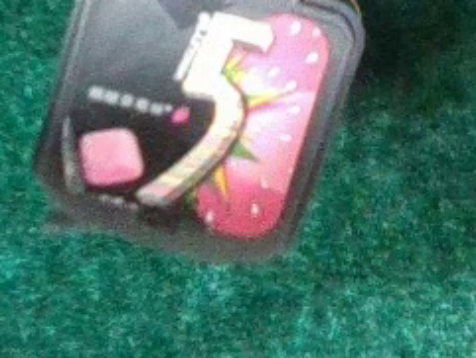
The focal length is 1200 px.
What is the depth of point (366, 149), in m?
0.26
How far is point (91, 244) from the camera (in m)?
0.27
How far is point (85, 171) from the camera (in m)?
0.18
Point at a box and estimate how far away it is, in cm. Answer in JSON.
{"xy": [216, 30], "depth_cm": 17.6}
